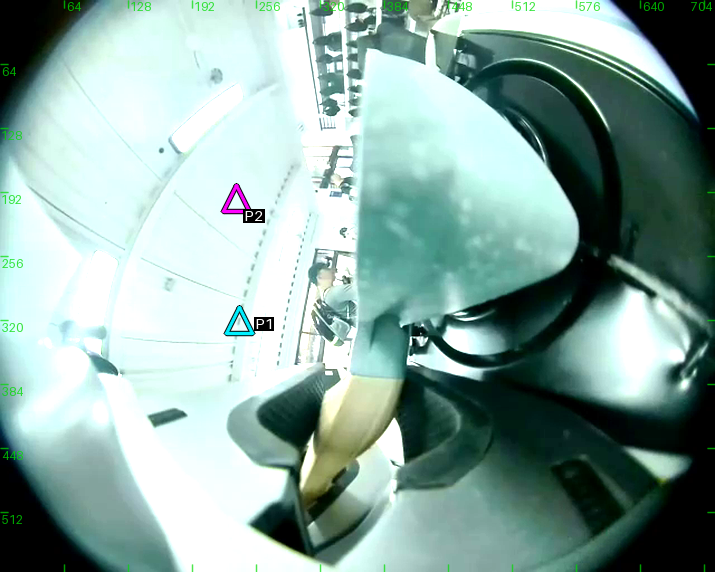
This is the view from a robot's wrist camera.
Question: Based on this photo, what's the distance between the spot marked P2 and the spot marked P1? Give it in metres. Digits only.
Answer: 1.9

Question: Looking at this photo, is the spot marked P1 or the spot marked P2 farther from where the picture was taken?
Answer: spot marked P1

